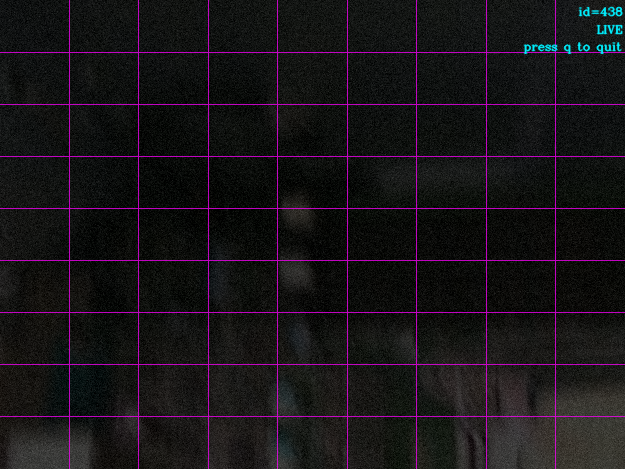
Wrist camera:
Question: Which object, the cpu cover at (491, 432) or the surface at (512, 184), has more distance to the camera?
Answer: The surface at (512, 184).

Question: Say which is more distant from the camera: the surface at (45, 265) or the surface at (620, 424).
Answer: The surface at (45, 265).

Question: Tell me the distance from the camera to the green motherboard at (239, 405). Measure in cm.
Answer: 21.7 cm.

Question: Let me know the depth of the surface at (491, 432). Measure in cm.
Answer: 19.4 cm.

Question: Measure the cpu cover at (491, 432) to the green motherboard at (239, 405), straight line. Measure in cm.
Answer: 7.5 cm.

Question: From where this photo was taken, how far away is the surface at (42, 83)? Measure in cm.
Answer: 17.4 cm.

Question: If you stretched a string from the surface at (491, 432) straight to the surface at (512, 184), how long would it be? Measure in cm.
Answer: 8.2 cm.

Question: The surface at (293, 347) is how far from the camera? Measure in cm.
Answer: 22.0 cm.

